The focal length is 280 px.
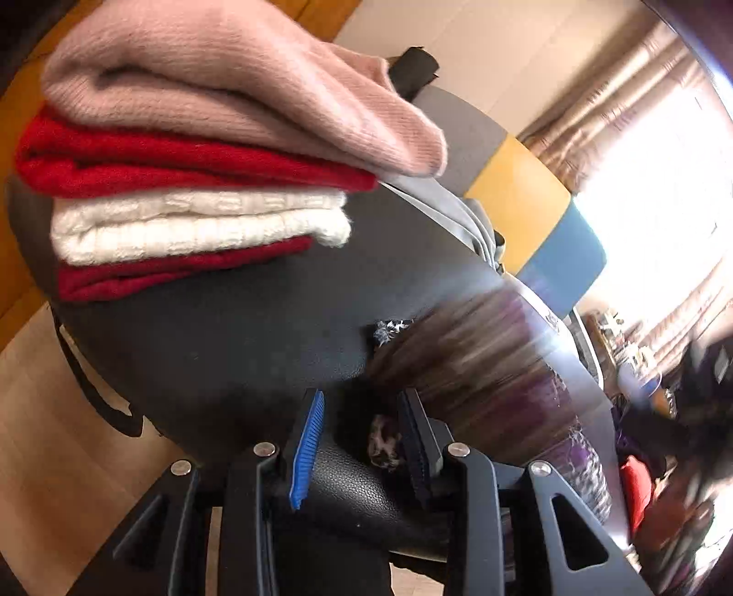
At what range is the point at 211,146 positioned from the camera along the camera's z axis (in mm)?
111

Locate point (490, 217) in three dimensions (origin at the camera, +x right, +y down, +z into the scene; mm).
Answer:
(508, -395, 964)

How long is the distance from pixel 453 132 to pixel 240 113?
1045 mm

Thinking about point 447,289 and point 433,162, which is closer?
point 433,162

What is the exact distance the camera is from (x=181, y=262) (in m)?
0.166

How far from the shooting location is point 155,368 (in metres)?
0.139

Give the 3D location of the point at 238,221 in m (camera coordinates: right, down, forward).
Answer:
(-0.083, -0.066, 0.172)

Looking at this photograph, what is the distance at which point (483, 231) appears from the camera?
86.1 centimetres

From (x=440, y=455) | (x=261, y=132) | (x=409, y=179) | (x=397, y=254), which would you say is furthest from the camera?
(x=409, y=179)

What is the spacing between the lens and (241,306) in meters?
0.201

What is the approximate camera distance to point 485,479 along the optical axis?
6.2 cm

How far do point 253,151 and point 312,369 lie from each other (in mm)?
151

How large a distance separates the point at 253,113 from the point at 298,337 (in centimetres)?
15.9

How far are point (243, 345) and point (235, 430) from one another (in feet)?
0.201

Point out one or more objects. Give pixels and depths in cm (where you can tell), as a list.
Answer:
- black tabletop (220, 348): 17.3 cm
- patterned garment (495, 361)

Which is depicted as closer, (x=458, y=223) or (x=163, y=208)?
(x=163, y=208)

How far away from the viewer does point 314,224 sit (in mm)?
217

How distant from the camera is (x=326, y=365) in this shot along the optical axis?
0.690 ft
